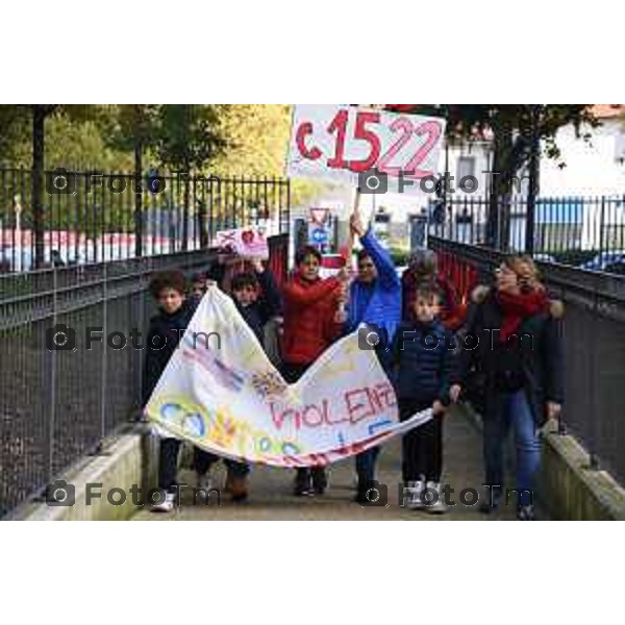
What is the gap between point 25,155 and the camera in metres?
24.1

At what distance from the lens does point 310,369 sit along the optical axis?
10.3 metres

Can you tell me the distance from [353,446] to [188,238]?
6.81 metres

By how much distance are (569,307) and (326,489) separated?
210 cm

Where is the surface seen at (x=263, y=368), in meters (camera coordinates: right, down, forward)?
(-0.33, 0.37, 10.22)

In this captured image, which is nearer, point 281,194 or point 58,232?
point 58,232

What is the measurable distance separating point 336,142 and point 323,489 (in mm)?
2380

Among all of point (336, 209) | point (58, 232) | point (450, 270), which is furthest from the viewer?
point (336, 209)

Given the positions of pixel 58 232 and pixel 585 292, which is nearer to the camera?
pixel 585 292

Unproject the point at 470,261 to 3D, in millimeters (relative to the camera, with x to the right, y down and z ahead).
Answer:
(1785, -571, 17562)

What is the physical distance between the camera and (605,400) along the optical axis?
9398 mm

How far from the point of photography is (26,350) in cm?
782

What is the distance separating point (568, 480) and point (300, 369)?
6.49 ft

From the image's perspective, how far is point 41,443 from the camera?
8.30m

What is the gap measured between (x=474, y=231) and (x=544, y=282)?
442 inches

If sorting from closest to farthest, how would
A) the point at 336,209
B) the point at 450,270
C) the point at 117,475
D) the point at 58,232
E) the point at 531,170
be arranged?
the point at 117,475, the point at 58,232, the point at 531,170, the point at 450,270, the point at 336,209

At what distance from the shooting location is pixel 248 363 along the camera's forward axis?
33.6ft

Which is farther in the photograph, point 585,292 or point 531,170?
point 531,170

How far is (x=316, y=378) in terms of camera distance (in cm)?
1024

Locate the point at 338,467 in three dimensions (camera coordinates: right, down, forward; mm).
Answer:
(197, 1195, 12000)

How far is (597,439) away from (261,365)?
224 centimetres

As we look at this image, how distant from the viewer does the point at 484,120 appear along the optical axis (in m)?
21.0

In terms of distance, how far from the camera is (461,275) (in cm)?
1902
